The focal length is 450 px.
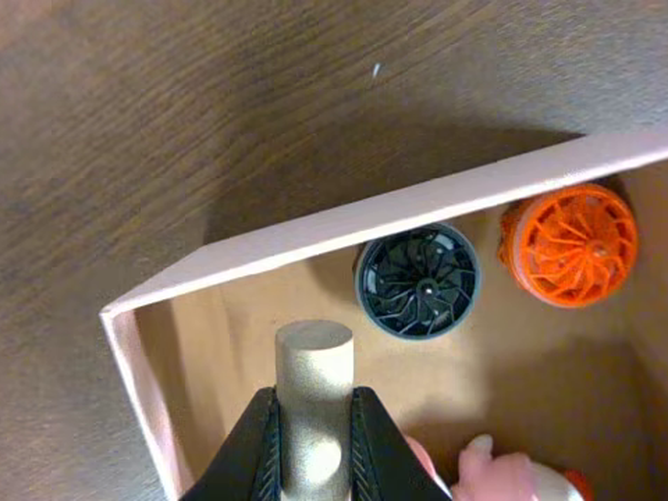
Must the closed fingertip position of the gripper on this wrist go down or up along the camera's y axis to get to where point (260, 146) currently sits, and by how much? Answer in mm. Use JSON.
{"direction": "up", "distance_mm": 81}

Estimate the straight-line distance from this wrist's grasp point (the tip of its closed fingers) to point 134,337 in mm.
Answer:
53

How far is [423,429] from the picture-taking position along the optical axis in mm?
228

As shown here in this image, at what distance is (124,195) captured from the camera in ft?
0.68

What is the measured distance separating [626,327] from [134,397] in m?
0.22

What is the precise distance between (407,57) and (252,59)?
0.07 meters

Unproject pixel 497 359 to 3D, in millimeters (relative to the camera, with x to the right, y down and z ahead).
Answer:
(80, 54, 223)

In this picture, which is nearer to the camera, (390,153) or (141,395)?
(141,395)

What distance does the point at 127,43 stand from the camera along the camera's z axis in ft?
0.64

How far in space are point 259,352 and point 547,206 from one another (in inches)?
5.72

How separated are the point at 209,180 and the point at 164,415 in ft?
0.37

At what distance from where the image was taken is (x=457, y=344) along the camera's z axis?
0.22 m

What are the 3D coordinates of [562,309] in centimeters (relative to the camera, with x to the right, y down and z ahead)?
(11.0, 2.9, 22.0)

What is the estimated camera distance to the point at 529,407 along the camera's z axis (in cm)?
22.7

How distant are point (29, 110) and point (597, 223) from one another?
9.95 inches

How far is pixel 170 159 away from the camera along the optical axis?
0.670 ft

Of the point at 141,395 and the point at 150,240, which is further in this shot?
the point at 150,240

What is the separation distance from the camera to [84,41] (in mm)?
195

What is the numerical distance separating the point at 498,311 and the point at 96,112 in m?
0.21

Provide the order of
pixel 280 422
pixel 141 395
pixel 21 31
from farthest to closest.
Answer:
pixel 21 31
pixel 141 395
pixel 280 422

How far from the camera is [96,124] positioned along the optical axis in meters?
0.20

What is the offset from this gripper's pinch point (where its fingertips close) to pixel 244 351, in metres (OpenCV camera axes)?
(-0.040, 0.015, 0.123)

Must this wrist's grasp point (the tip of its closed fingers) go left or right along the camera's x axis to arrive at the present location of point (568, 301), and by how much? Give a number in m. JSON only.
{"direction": "right", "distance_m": 0.104}

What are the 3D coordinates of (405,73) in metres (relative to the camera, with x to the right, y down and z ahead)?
(0.032, -0.079, 0.201)

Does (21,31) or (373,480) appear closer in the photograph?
(373,480)

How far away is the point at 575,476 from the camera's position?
8.97 inches

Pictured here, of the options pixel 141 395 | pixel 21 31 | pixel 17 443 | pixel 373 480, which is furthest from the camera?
pixel 17 443
